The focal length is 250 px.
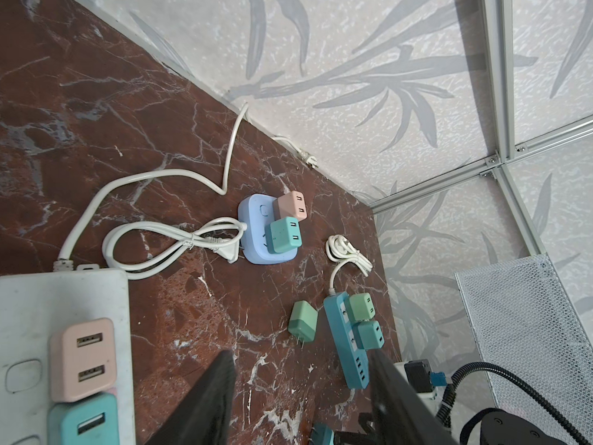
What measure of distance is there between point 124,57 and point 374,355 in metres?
0.406

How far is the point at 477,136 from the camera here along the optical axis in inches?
24.24

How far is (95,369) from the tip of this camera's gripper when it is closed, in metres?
0.144

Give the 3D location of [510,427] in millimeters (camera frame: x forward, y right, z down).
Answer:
(237, 207, 186)

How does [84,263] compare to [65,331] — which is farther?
[84,263]

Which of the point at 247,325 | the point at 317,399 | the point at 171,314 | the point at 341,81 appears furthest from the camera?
the point at 341,81

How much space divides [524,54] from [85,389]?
27.50 inches

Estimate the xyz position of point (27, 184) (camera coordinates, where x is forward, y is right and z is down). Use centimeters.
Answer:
(21.3, -22.4, -3.0)

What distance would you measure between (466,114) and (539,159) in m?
0.271

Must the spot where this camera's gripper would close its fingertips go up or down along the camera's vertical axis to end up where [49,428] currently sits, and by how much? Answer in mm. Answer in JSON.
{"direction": "down", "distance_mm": 67}

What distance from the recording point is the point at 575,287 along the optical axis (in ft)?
1.784

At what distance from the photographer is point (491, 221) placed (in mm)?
667

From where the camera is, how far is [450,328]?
0.673 m

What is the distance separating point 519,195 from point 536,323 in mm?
291

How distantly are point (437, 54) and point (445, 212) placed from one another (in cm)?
45.5

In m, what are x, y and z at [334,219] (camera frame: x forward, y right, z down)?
(0.611, 0.093, -0.006)

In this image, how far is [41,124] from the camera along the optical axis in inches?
9.14

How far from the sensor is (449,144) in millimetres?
633

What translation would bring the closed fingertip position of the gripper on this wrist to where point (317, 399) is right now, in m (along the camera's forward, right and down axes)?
(0.299, 0.031, 0.210)

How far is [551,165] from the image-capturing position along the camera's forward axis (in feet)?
2.003

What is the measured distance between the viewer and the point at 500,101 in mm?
467

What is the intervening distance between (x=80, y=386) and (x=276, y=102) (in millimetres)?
459

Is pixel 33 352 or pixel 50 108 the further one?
pixel 50 108

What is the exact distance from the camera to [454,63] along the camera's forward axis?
43.7cm

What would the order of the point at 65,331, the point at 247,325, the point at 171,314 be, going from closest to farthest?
the point at 65,331
the point at 171,314
the point at 247,325

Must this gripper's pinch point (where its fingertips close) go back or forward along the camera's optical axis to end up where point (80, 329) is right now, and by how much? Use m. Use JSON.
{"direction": "forward", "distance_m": 0.062}

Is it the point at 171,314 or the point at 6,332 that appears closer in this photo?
the point at 6,332
